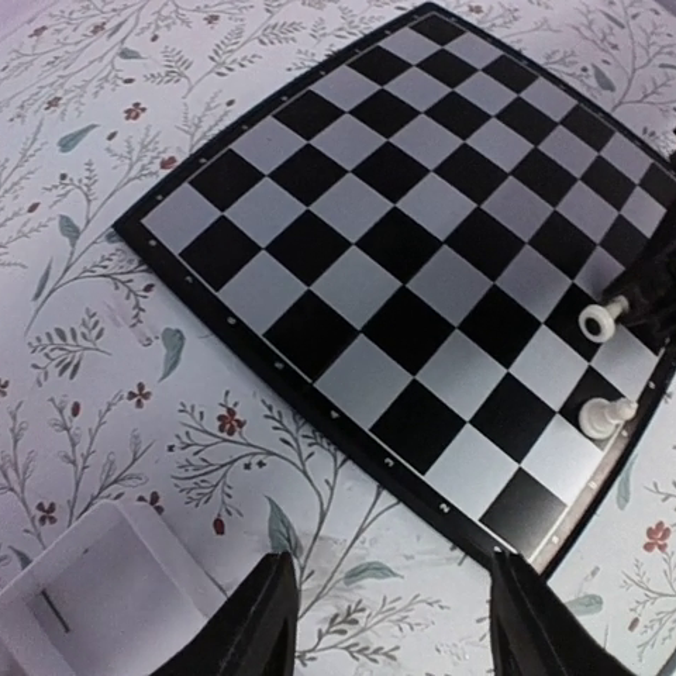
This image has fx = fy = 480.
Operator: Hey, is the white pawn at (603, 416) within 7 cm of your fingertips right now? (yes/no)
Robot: no
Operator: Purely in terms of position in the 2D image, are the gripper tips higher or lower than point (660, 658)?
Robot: higher
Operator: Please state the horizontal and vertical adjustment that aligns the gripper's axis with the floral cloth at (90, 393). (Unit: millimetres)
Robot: left: 155 mm, down: 33 mm
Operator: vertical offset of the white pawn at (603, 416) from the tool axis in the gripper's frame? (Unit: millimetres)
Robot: down: 40 mm
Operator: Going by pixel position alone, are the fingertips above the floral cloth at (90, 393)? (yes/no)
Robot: no
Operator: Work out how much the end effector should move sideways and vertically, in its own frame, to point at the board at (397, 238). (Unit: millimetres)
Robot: right: 2 mm, up: 27 mm
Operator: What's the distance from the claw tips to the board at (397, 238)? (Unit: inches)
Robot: 6.8 in
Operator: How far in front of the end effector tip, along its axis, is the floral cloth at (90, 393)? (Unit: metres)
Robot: 0.115 m
